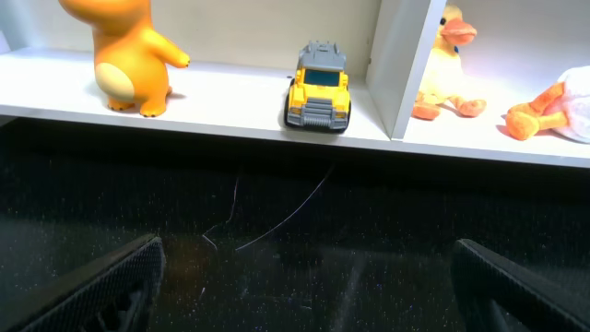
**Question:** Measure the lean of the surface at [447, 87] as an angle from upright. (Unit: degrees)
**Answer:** 21°.

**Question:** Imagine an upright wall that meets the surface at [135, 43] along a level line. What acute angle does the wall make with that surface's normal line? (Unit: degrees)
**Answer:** 72°.

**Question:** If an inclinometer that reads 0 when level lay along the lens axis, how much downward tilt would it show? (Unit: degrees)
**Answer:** 36°.

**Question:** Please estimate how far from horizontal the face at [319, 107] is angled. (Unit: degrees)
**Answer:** 65°.

